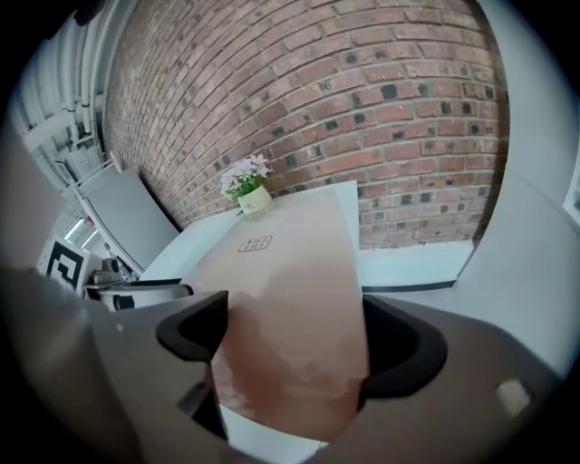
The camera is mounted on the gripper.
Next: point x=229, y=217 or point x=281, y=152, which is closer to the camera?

Point x=281, y=152

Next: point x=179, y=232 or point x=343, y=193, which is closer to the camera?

Point x=343, y=193

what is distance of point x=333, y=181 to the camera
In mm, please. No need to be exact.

~456 millimeters

